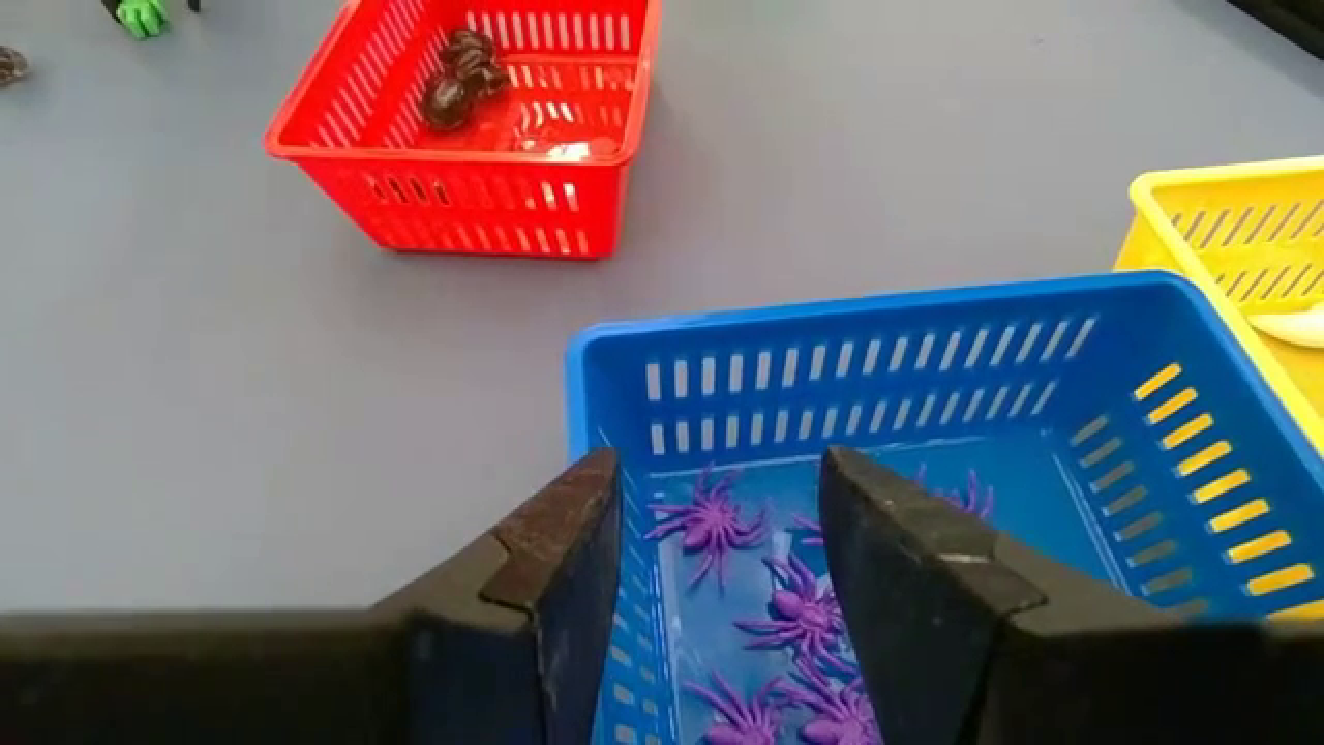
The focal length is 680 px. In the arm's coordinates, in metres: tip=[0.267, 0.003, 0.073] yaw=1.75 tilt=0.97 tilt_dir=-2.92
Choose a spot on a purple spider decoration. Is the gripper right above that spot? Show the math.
Purple spider decoration: pixel (807, 628)
Where the gripper would land: (714, 620)
Offset right in the image ≈ 0.024 m
Offset up in the image ≈ -0.002 m
Image right, in the arm's axes = (cos(yaw), sin(yaw)) = (cos(1.75), sin(1.75)) = (-0.178, 0.984)
Image up, in the arm's axes = (-sin(yaw), cos(yaw)) = (-0.984, -0.178)
Move = offset right × image right + offset up × image up = 0.024 × (-0.178, 0.984) + (-0.002) × (-0.984, -0.178) = (-0.002, 0.024) m
Target = tip + move = (0.267, 0.003) + (-0.002, 0.024) = (0.265, 0.027) m
Distance to move = √((-0.002)² + 0.024²) = 0.024 m
Lined up (within 0.02 m)? 0.024 ≥ 0.02, so no
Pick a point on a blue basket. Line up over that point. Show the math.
Blue basket: pixel (1068, 383)
Where the gripper would land: (714, 620)
Offset right in the image ≈ 0.100 m
Offset up in the image ≈ 0.056 m
Image right, in the arm's axes = (cos(yaw), sin(yaw)) = (cos(1.75), sin(1.75)) = (-0.178, 0.984)
Image up, in the arm's axes = (-sin(yaw), cos(yaw)) = (-0.984, -0.178)
Move = offset right × image right + offset up × image up = 0.100 × (-0.178, 0.984) + 0.056 × (-0.984, -0.178) = (-0.073, 0.088) m
Target = tip + move = (0.267, 0.003) + (-0.073, 0.088) = (0.194, 0.091) m
Distance to move = √((-0.073)² + 0.088²) = 0.114 m
Lined up to begin with (within 0.02 m)? 0.114 ≥ 0.02, so no
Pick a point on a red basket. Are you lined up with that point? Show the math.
Red basket: pixel (503, 187)
Where the gripper would land: (714, 620)
Offset right in the image ≈ -0.063 m
Offset up in the image ≈ 0.124 m
Image right, in the arm's axes = (cos(yaw), sin(yaw)) = (cos(1.75), sin(1.75)) = (-0.178, 0.984)
Image up, in the arm's axes = (-sin(yaw), cos(yaw)) = (-0.984, -0.178)
Move = offset right × image right + offset up × image up = -0.063 × (-0.178, 0.984) + 0.124 × (-0.984, -0.178) = (-0.111, -0.084) m
Target = tip + move = (0.267, 0.003) + (-0.111, -0.084) = (0.156, -0.081) m
Distance to move = √((-0.111)² + (-0.084)²) = 0.139 m
Lined up (within 0.02 m)? 0.139 ≥ 0.02, so no
